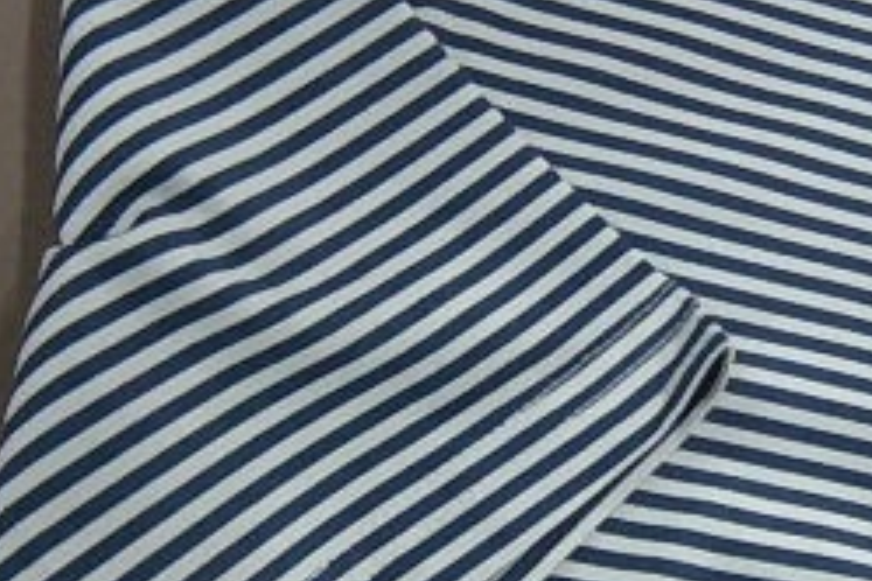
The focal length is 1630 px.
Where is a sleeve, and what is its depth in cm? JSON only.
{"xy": [344, 365], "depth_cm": 28.2}
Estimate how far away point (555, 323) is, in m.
0.30
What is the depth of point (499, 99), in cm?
31.1
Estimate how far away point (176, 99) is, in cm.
28.4
